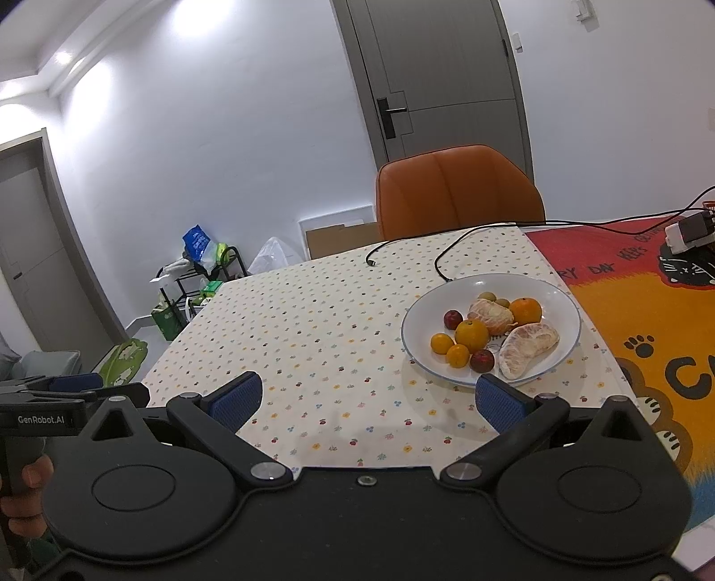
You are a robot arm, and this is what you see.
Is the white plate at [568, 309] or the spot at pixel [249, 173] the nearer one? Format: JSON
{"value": "white plate at [568, 309]"}
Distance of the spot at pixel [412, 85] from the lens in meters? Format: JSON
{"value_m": 1.52}
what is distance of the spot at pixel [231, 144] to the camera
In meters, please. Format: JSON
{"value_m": 1.74}
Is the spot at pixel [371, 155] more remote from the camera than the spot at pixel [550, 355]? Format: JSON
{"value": true}
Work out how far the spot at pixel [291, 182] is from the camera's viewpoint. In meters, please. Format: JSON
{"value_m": 1.84}
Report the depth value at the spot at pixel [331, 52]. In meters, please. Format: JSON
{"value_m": 1.45}
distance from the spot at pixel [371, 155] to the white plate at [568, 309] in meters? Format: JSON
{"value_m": 1.62}
